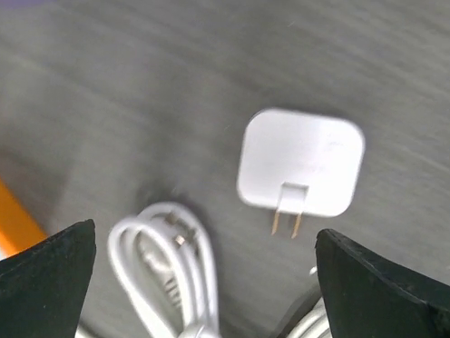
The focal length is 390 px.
The white plug at (301, 148) is roughly 6.5 centimeters across.
Relative to the camera, the white plug at (301, 148) sits at a depth of 21.5 centimeters.
